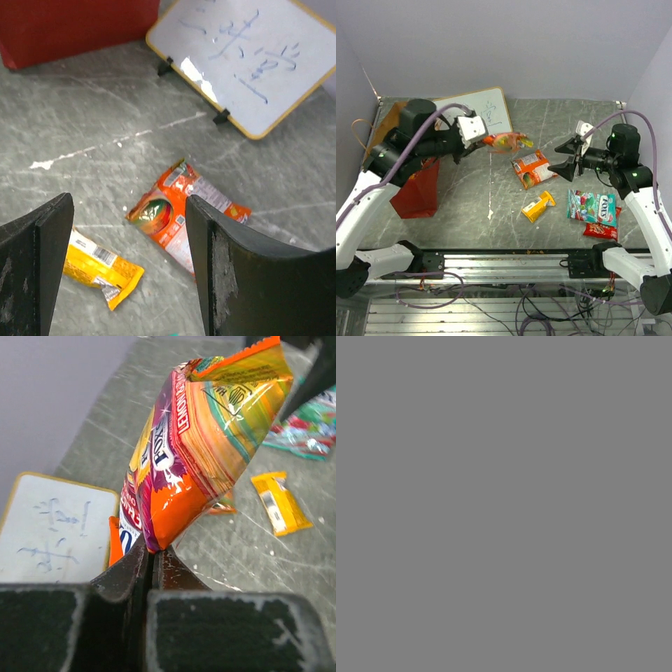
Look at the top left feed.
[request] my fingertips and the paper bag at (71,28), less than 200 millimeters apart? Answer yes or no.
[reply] no
